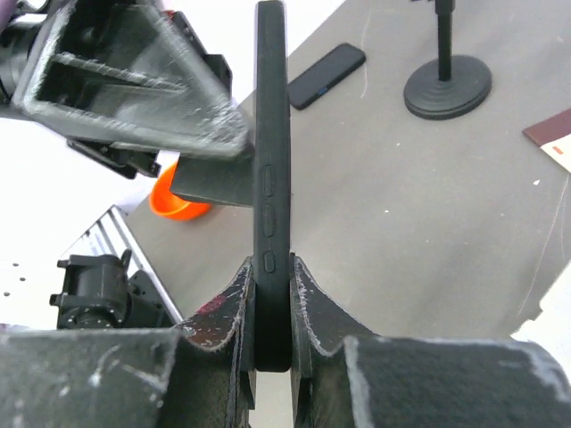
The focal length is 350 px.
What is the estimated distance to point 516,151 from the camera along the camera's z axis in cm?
40.0

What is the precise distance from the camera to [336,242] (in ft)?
1.449

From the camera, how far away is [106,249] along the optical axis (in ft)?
2.096

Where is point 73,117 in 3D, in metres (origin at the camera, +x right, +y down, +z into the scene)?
(-0.076, -0.036, 0.124)

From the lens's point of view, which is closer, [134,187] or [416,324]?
[416,324]

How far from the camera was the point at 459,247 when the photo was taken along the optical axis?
37.3 cm

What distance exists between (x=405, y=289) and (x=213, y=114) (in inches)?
12.39

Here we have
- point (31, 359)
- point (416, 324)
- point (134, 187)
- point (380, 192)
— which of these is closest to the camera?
point (31, 359)

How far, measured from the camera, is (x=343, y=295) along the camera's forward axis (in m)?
0.401

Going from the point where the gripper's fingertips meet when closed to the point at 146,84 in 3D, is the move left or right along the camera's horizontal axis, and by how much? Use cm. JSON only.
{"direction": "left", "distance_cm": 4.9}

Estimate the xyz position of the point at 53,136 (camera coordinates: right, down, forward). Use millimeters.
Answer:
(-392, -135, 583)

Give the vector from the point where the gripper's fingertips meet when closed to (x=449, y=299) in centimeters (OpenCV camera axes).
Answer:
(16.9, 6.3, 20.2)

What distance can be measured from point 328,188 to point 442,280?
0.196 m

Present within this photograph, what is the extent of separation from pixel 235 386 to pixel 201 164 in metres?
0.158

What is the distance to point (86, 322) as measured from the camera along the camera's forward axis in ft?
1.232

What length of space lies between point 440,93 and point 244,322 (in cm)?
48.4

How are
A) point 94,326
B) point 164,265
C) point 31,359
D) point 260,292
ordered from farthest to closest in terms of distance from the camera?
point 164,265 → point 94,326 → point 260,292 → point 31,359

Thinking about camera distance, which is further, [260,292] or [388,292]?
[388,292]

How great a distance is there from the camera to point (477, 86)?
0.451 m

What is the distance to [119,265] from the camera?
43.3 centimetres

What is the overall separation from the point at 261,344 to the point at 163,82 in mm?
102

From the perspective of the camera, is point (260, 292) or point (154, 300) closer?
point (260, 292)

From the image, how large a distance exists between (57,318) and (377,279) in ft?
1.146

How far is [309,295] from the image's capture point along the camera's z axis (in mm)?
101

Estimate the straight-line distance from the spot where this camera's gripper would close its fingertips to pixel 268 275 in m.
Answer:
0.035

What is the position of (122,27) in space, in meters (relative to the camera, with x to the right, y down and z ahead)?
(-0.067, -0.079, 0.143)

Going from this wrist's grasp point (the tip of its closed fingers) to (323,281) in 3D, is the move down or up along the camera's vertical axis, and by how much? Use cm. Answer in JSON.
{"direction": "down", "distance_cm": 5.7}
